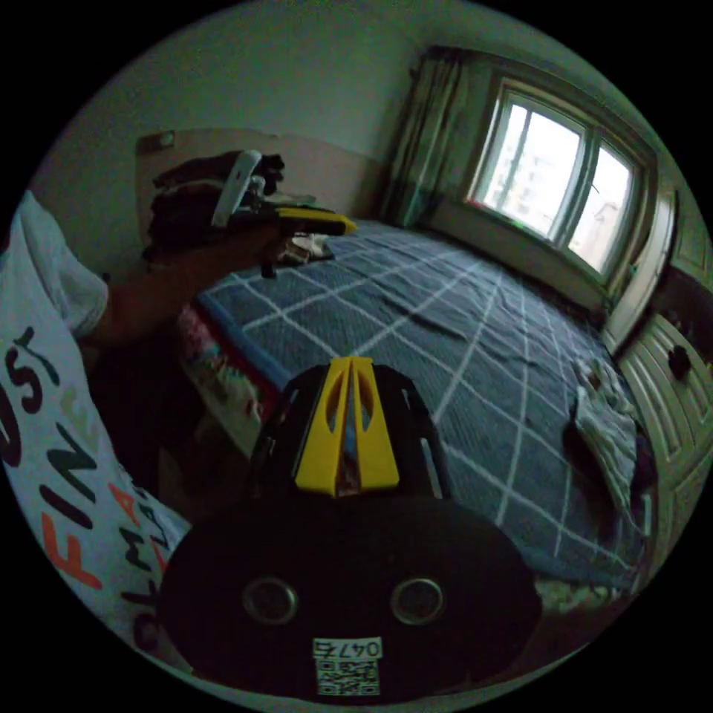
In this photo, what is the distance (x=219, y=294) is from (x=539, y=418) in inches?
31.88

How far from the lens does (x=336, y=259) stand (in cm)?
69.2

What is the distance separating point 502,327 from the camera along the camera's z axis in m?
0.640

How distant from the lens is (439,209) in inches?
60.87

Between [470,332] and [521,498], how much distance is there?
445 mm

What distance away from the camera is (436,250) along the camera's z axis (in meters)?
1.173

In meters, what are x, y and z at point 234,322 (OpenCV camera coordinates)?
(-0.242, -0.075, 0.361)

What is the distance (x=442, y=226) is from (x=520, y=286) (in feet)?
3.032

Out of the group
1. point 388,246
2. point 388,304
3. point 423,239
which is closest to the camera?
point 388,304

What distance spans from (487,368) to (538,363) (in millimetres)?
286

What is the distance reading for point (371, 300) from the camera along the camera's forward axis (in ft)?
1.761

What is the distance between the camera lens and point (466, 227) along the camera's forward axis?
1503 millimetres

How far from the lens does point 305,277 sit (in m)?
0.553

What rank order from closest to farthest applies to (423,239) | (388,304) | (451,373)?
(451,373), (388,304), (423,239)

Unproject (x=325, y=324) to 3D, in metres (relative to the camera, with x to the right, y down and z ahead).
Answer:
(-0.068, -0.076, 0.425)

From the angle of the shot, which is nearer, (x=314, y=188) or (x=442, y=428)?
(x=442, y=428)

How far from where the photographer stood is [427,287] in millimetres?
689

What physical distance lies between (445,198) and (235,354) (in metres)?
2.112

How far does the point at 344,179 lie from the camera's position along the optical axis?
1.242 metres

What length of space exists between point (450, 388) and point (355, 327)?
0.231 m

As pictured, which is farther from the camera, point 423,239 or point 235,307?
point 423,239

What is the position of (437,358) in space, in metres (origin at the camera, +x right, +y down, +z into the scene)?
(0.173, -0.006, 0.436)
